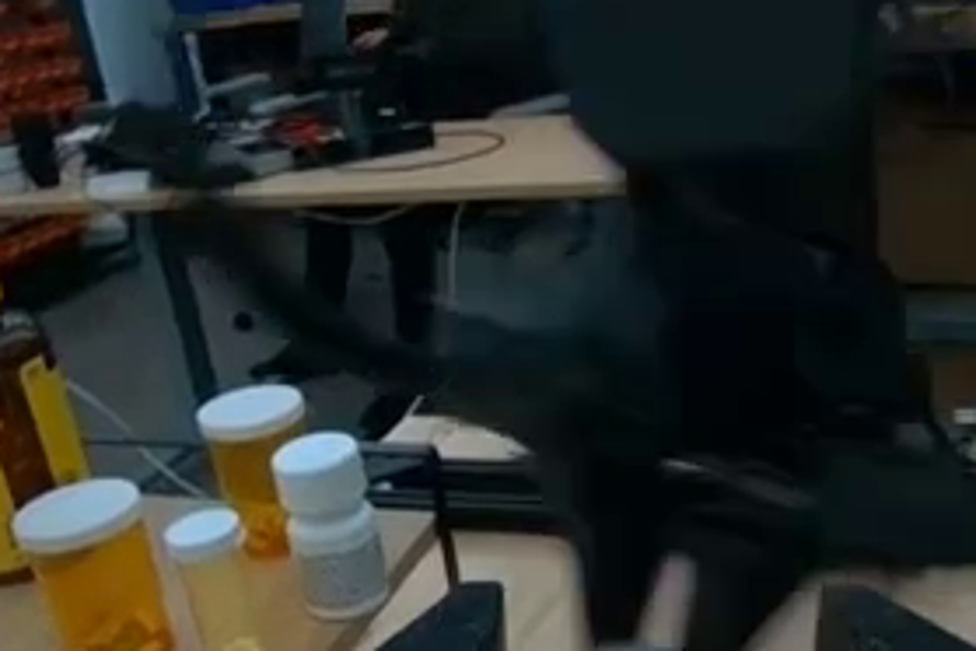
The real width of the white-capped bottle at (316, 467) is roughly 1.4 in.
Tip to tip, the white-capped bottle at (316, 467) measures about 3.0 in.
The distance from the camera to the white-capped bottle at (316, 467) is 17.0 in.
